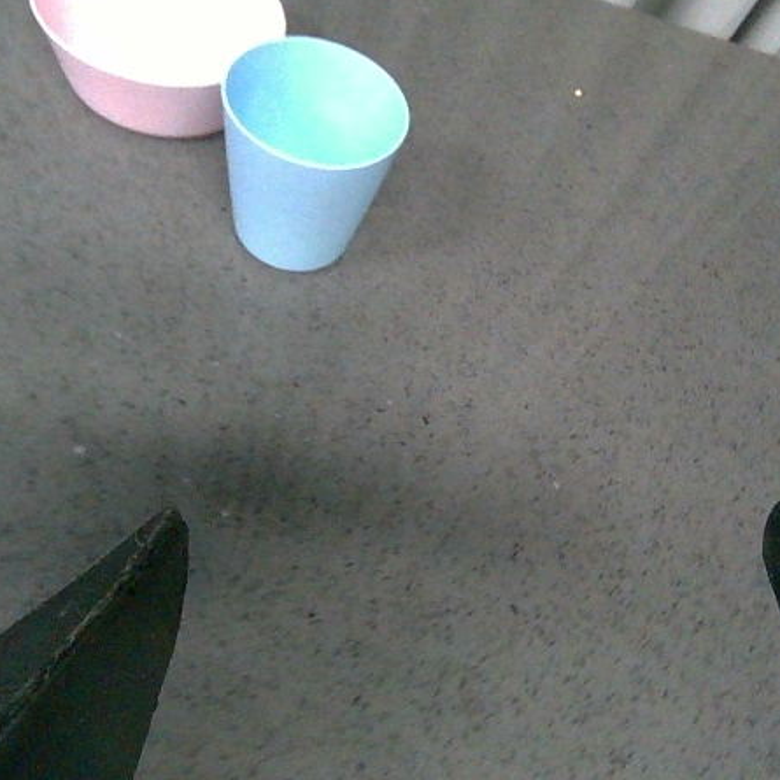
Relative to the jaws, the side-to-side position of the pink bowl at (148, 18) is 6.3 inches to the left.
Moving straight along its axis, the tool tip reaches the level of the pink bowl after 14.0 inches.
